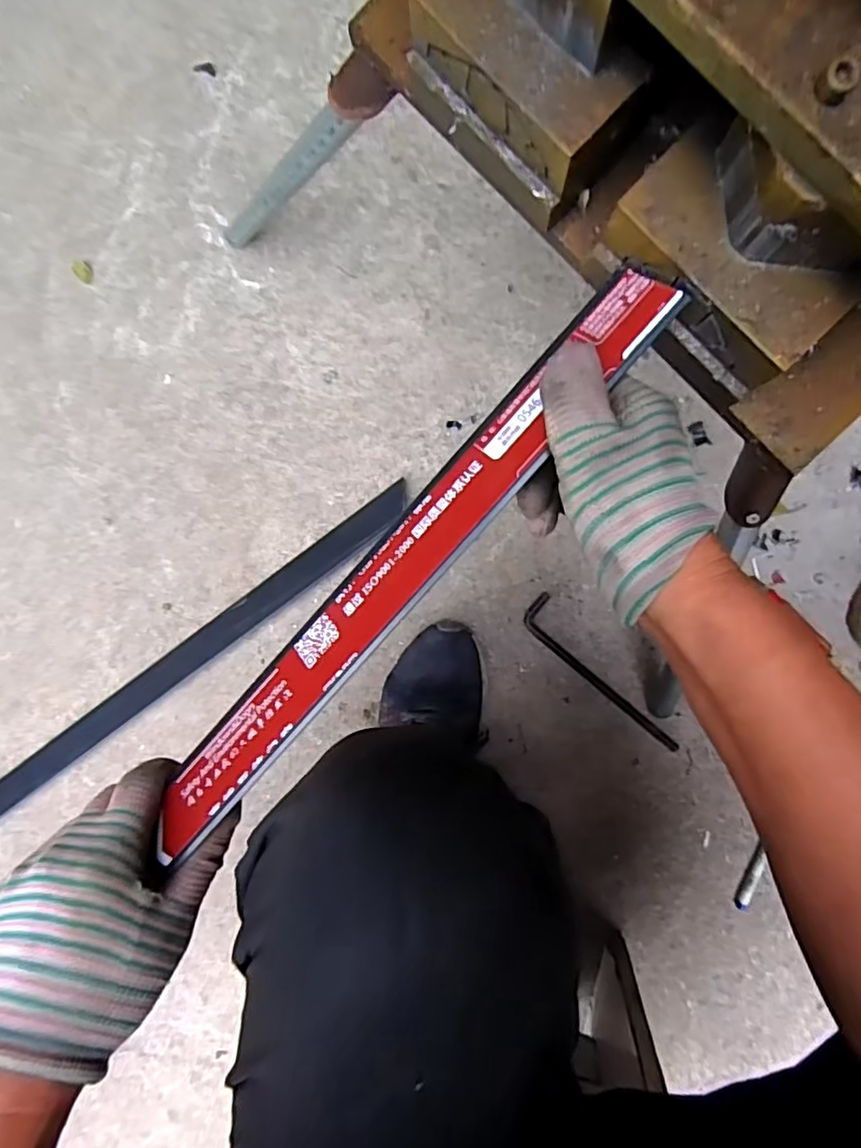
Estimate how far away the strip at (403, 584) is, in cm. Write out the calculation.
Opposite edges: (661, 280), (160, 835)
Real size ≈ 38.2 cm
Apparent size = √((661 − 160)² + (835 − 280)²) = 748 px
Focal length ≈ 590 px
Distance = focal length × real size / apparent size = 590 × 38.2 / 748 = 30.1 cm
